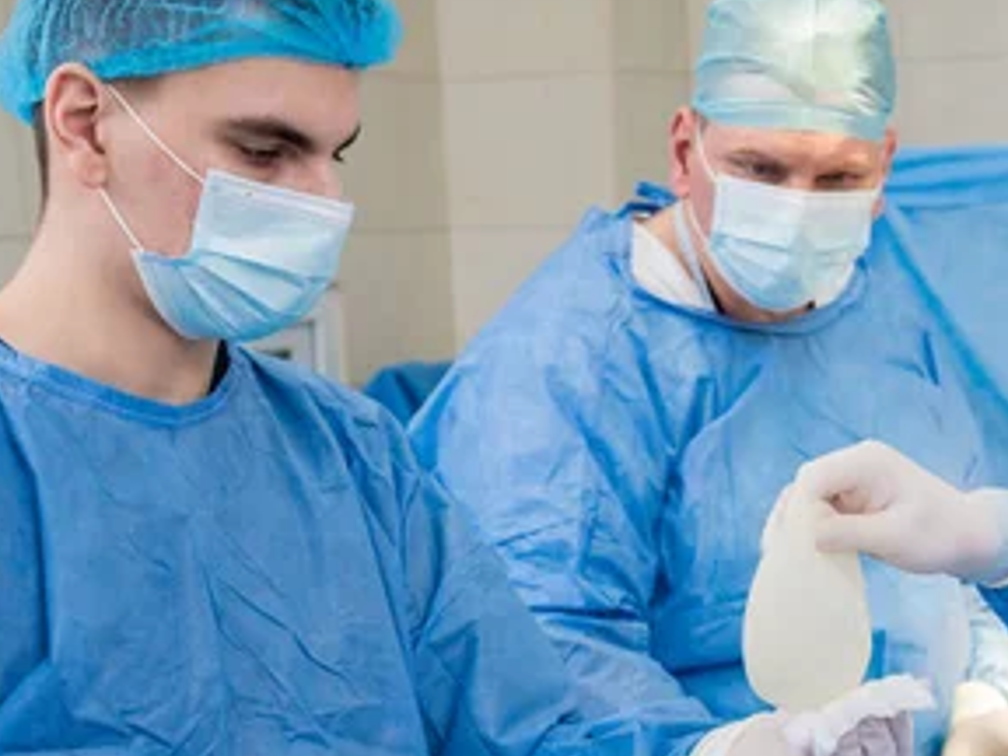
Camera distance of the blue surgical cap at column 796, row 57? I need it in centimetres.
269.2 cm

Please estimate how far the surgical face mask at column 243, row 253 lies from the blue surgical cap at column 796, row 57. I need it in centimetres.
74.7 cm

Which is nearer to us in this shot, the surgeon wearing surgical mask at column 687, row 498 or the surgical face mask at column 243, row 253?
the surgical face mask

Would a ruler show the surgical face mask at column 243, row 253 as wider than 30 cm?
no

